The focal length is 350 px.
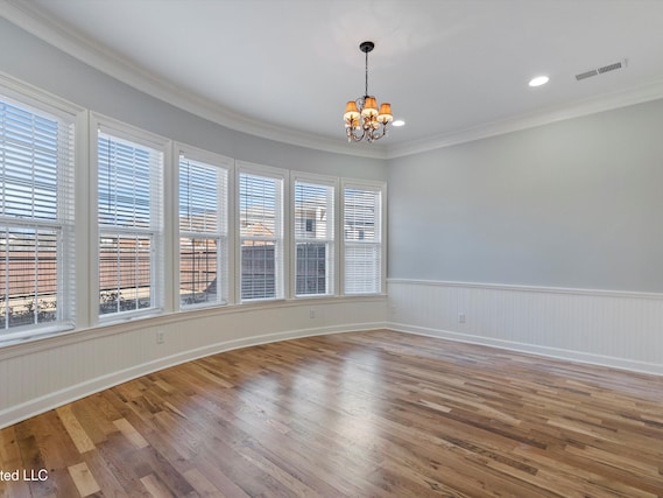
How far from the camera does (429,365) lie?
409cm

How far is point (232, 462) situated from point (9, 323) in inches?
79.5

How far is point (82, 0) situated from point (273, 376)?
3543 mm

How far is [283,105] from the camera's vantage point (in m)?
4.27

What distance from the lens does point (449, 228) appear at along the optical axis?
5.39 m

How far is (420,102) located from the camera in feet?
13.9

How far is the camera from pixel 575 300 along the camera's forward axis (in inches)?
172

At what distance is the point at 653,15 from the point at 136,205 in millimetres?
4676

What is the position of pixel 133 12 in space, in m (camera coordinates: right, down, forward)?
(-1.49, -1.78, 2.58)

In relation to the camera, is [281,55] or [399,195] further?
[399,195]

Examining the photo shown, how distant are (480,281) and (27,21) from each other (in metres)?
5.55

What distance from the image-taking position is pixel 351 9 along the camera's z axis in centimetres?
260

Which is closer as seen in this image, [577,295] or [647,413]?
[647,413]

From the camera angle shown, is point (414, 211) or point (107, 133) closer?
point (107, 133)

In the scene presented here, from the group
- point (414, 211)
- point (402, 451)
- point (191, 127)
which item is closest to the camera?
point (402, 451)

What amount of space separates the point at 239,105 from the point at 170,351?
3011 millimetres

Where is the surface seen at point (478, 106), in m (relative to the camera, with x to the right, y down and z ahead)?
(1.79, -1.74, 4.38)

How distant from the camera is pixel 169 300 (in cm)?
383

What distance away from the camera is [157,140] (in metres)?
3.67

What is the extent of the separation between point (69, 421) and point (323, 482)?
2.02m

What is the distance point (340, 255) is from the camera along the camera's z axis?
5670mm

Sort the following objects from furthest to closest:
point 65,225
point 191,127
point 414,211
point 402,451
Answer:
point 414,211 > point 191,127 > point 65,225 > point 402,451

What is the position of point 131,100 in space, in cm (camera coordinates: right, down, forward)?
(-200, -147, 342)
